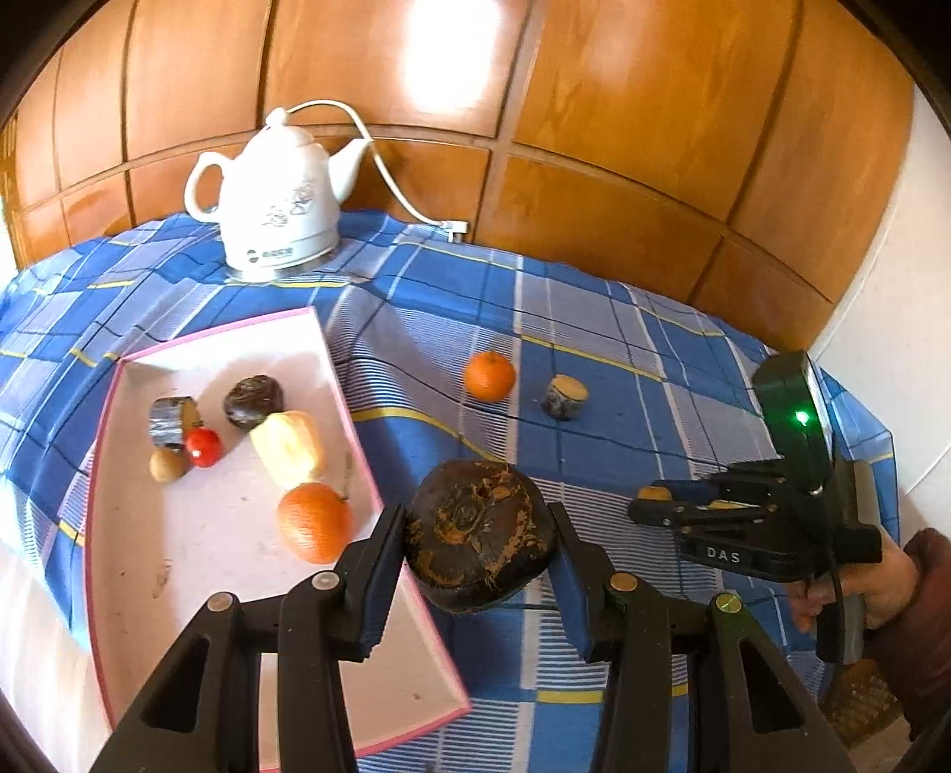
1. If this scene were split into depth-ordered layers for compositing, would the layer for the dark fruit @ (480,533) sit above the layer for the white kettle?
yes
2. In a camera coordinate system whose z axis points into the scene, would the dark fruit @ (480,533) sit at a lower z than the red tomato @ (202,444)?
yes
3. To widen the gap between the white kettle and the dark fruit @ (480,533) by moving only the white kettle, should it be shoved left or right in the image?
left
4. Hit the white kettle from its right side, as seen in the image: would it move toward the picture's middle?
no
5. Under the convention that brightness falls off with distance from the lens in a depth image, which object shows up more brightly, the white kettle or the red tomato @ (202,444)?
the red tomato
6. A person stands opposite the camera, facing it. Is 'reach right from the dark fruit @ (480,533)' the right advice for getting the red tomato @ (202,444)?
yes
